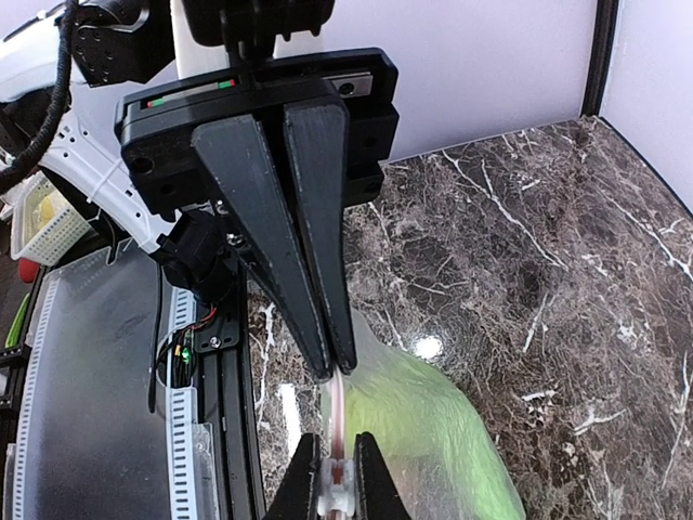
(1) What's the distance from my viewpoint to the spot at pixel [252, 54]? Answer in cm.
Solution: 11.0 centimetres
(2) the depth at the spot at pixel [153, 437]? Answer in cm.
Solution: 41.0 centimetres
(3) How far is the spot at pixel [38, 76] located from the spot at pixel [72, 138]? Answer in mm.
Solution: 117 millimetres
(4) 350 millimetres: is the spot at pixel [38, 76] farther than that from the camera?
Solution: no
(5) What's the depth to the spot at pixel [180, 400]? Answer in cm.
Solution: 43.5 centimetres
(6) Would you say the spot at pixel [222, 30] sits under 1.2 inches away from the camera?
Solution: no
